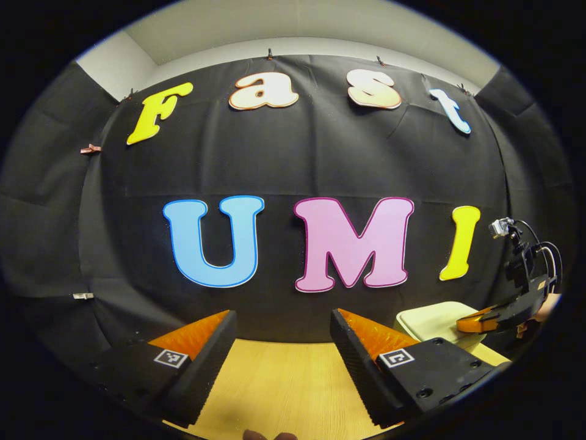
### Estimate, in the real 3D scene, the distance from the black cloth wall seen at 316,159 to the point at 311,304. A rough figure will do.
Approximately 19 in.

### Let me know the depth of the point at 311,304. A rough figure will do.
21 in or so.

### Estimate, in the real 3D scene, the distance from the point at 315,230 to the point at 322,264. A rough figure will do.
The distance is about 4 in.

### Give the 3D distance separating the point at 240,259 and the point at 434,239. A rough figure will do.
Around 22 in, point to point.

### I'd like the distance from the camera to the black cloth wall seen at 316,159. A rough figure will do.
Around 20 in.

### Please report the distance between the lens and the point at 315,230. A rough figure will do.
About 20 in.

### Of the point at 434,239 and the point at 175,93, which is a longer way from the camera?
It's the point at 175,93.

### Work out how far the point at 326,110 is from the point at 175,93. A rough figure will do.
approx 25 in

